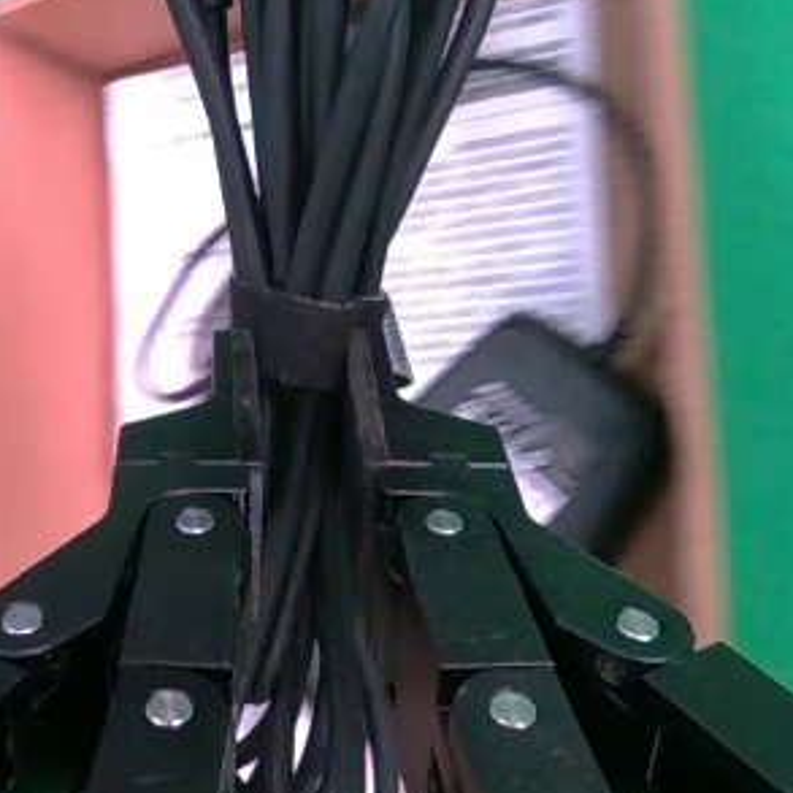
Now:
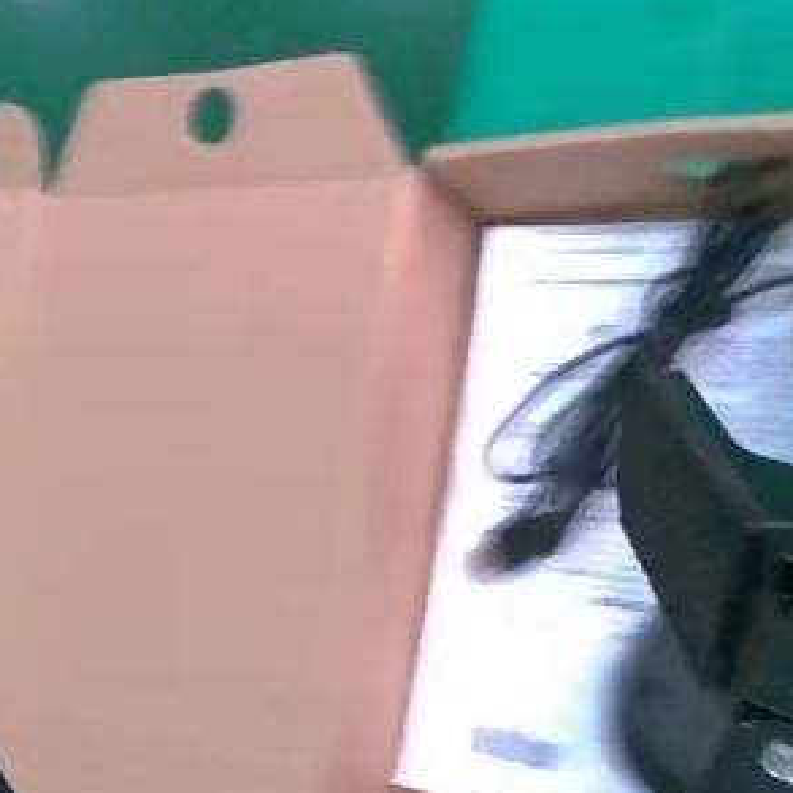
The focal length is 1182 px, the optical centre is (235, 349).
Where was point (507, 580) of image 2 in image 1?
hidden
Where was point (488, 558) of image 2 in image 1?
hidden
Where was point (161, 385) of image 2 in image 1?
out of view
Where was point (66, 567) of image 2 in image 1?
out of view
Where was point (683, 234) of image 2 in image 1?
hidden
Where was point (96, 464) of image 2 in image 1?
out of view
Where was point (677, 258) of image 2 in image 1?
hidden
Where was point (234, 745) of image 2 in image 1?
out of view
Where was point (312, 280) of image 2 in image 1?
out of view
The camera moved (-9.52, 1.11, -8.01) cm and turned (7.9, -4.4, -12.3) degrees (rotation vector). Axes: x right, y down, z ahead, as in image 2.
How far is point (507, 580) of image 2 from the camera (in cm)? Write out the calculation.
Same point in image 1: hidden, so can't triangulate
Depth by eye ≈ 40.3 cm
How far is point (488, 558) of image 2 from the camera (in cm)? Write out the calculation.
Same point in image 1: hidden, so can't triangulate
Depth by eye ≈ 40.7 cm
